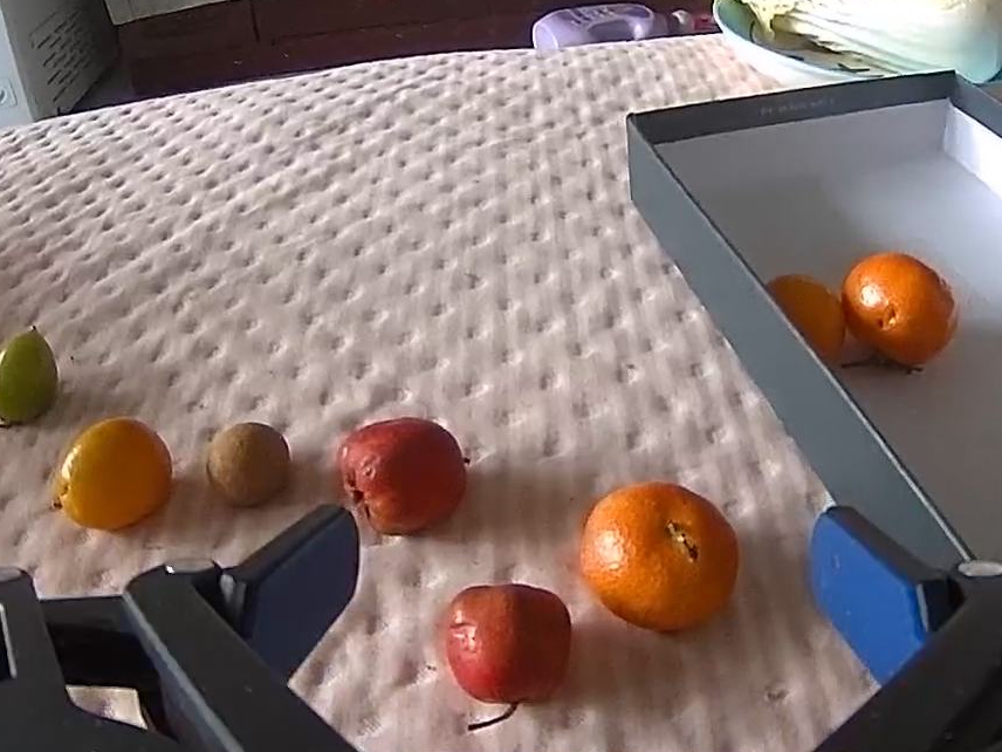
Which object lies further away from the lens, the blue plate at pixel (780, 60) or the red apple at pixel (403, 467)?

My answer is the blue plate.

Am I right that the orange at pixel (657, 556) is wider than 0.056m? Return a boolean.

False

